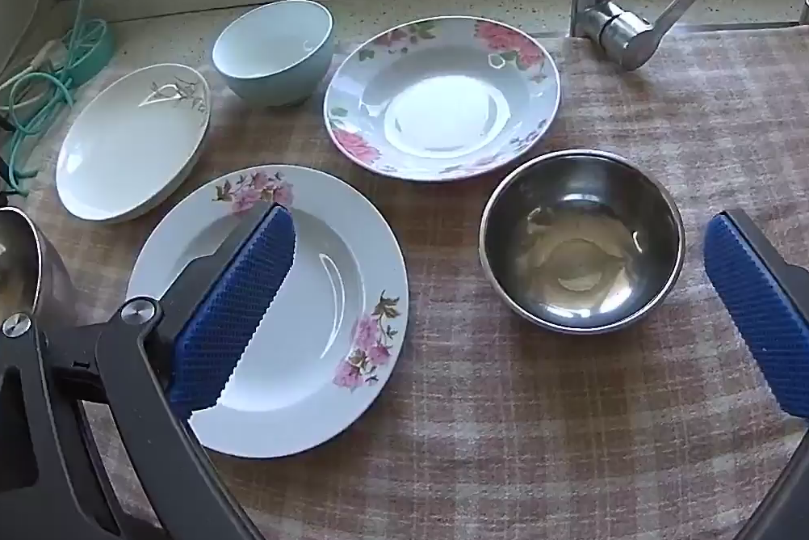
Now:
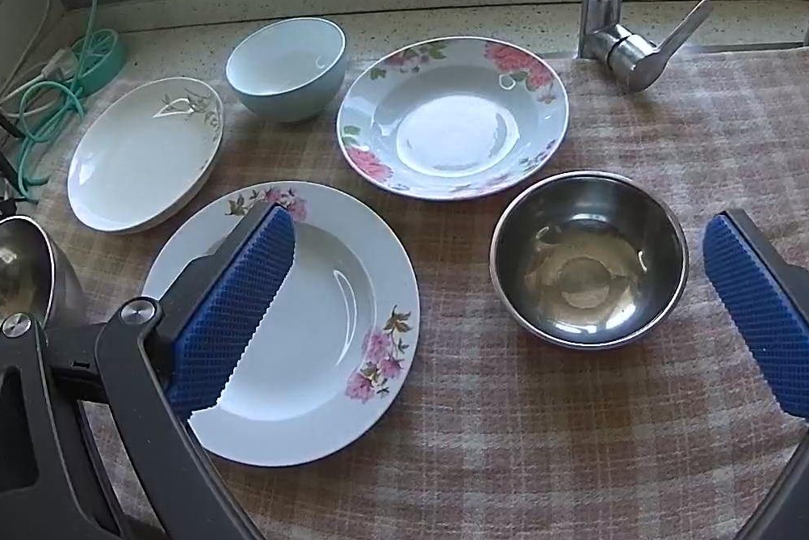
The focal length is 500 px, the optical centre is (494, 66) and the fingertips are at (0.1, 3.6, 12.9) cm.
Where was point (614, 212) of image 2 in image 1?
[608, 192]
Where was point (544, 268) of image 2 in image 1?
[536, 251]
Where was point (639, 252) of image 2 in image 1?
[634, 233]
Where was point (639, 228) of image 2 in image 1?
[633, 208]
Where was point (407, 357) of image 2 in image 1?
[395, 344]
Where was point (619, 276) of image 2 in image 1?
[614, 257]
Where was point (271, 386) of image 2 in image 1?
[259, 377]
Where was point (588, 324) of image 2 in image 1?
[582, 308]
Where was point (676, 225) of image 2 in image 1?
[671, 205]
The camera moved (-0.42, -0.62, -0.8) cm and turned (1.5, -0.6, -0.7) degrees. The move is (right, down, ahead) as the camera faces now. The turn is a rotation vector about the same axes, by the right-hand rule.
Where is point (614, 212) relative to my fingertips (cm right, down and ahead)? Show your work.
Match in image 1: (608, 192)
Lens distortion: small
With the camera's turn undone = (608, 192) rotated by (-1.5, 0.6, 0.7) degrees = (613, 208)
Shift in y = 208 - 212 = -4 px, too small to triangulate
Depth ≈ 29.4 cm
Right of the camera ≈ 7.4 cm
Down from the camera ≈ 9.0 cm
From the fingertips = (right, down, depth) - fingertips = (7.4, 9.0, 29.4) - (0.1, 3.6, 12.9) = (7.3, 5.4, 16.5) cm
Between the fingers? no
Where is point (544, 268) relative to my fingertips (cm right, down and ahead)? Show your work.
Match in image 1: (536, 251)
Lens distortion: small
With the camera's turn undone = (536, 251) rotated by (-1.5, 0.6, 0.7) degrees = (539, 267)
Shift in x = 539 - 544 = -5 px, too small to triangulate
Depth ≈ 28.9 cm
Right of the camera ≈ 3.1 cm
Down from the camera ≈ 12.4 cm
From the fingertips = (right, down, depth) - fingertips = (3.1, 12.4, 28.9) - (0.1, 3.6, 12.9) = (3.0, 8.8, 16.0) cm
Between the fingers? no
